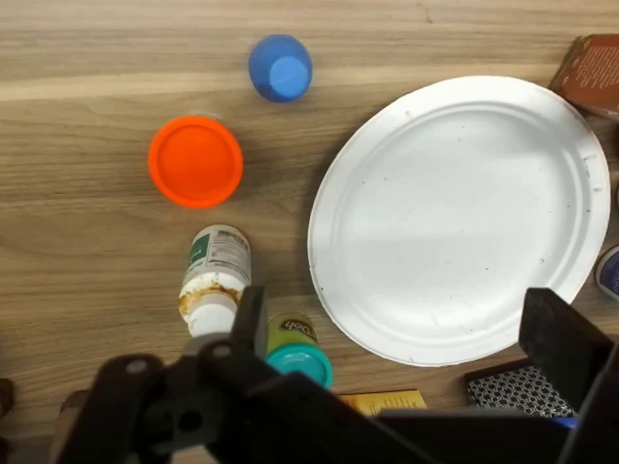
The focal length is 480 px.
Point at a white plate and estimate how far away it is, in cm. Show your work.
Position in the image: (452, 215)
Endpoints: (328, 314), (586, 125)
Size in the image = sqrt((586 - 328)^2 + (314 - 125)^2) = 320 px
True size ≈ 21.6 cm
Distance from the camera = focal length * true size / size in the image = 480 * 21.6 / 320 = 32.4 cm
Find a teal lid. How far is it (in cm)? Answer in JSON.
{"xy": [302, 359], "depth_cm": 32.2}
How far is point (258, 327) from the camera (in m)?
0.13
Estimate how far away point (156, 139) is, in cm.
25.7
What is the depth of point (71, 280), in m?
0.34
